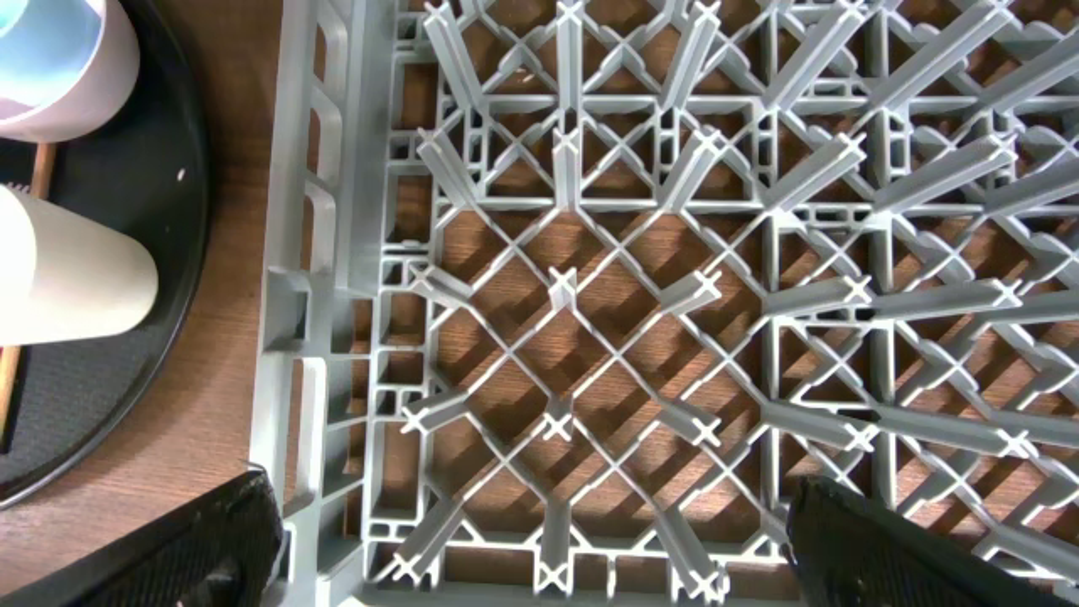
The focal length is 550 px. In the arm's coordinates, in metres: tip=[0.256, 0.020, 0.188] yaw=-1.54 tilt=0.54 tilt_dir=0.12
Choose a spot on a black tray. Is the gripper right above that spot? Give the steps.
Black tray: at (132, 169)
Where the gripper would land: (556, 413)
Offset right in the picture ≈ -0.248 m
Offset up in the picture ≈ 0.137 m
Picture right, in the arm's axes = (cos(yaw), sin(yaw)) = (cos(-1.54), sin(-1.54)) = (0.031, -1.000)
Picture up, in the arm's axes = (-sin(yaw), cos(yaw)) = (1.000, 0.031)
Move = offset right × picture right + offset up × picture up = -0.248 × (0.031, -1.000) + 0.137 × (1.000, 0.031) = (0.129, 0.252) m
Goal = tip + move = (0.256, 0.020) + (0.129, 0.252) = (0.385, 0.272) m
Distance to move = √(0.129² + 0.252²) = 0.283 m
Lined up (within 0.02 m)? 0.283 ≥ 0.02, so no
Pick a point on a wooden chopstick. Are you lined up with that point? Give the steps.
Wooden chopstick: at (46, 149)
Where the gripper would land: (556, 413)
Offset right in the picture ≈ -0.299 m
Offset up in the picture ≈ 0.148 m
Picture right, in the arm's axes = (cos(yaw), sin(yaw)) = (cos(-1.54), sin(-1.54)) = (0.031, -1.000)
Picture up, in the arm's axes = (-sin(yaw), cos(yaw)) = (1.000, 0.031)
Move = offset right × picture right + offset up × picture up = -0.299 × (0.031, -1.000) + 0.148 × (1.000, 0.031) = (0.139, 0.304) m
Goal = tip + move = (0.256, 0.020) + (0.139, 0.304) = (0.395, 0.324) m
Distance to move = √(0.139² + 0.304²) = 0.334 m
Lined up (within 0.02 m)? 0.334 ≥ 0.02, so no
